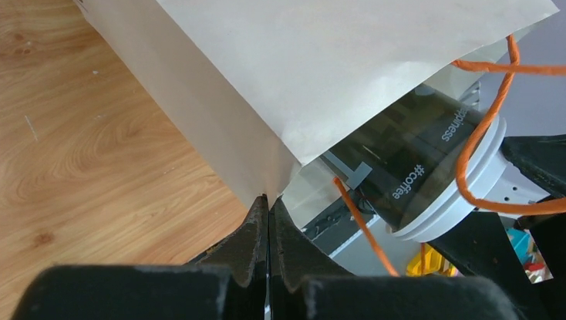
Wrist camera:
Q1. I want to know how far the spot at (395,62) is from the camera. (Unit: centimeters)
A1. 11.6 cm

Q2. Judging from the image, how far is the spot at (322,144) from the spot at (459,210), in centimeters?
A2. 11.7 cm

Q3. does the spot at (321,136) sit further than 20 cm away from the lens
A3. No

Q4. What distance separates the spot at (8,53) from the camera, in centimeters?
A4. 25.3 cm

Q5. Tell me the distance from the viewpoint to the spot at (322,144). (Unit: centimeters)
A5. 10.1 cm

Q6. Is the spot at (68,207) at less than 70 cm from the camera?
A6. Yes

